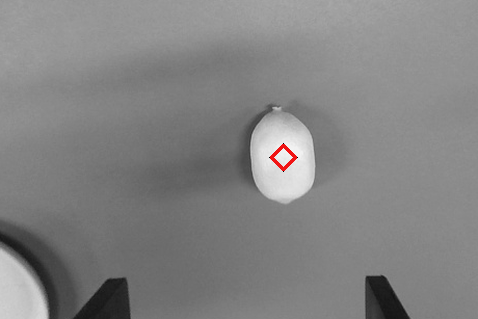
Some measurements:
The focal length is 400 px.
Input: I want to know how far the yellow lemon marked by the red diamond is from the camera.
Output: About 353mm.
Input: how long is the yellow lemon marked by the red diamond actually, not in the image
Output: About 87mm.
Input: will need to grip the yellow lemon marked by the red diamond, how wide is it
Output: About 59mm.
